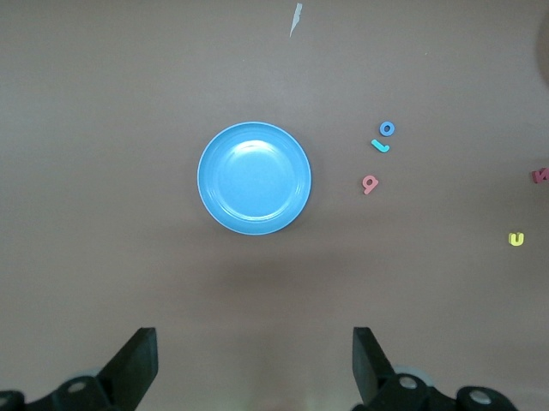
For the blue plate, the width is 0.197 m.
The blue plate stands 0.019 m high.
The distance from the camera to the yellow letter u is 0.619 m.
